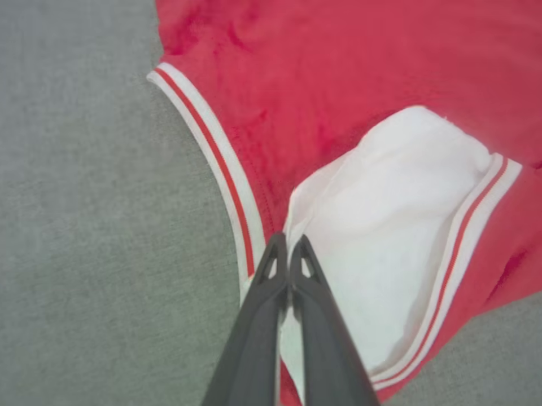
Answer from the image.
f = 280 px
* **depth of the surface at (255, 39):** 15.9 cm
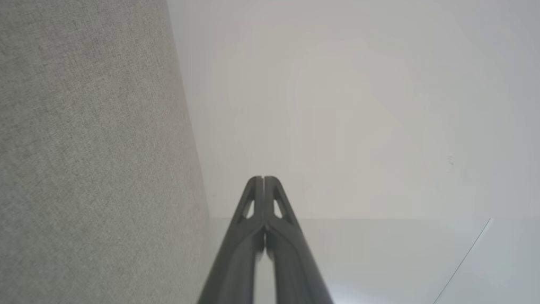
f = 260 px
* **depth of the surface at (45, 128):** 14.2 cm
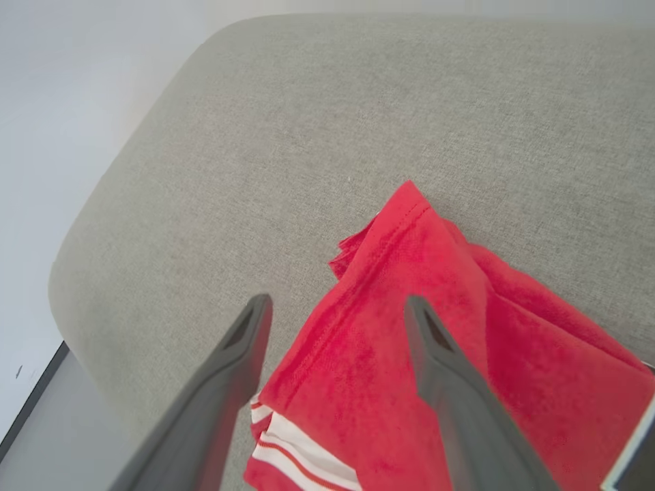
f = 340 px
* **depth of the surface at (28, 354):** 87.2 cm
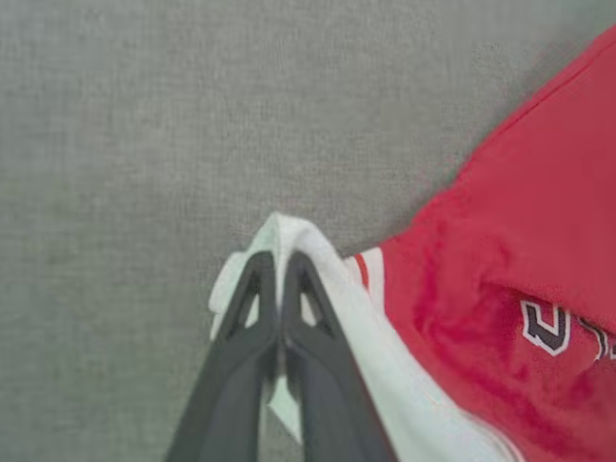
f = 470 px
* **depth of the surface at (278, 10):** 19.8 cm
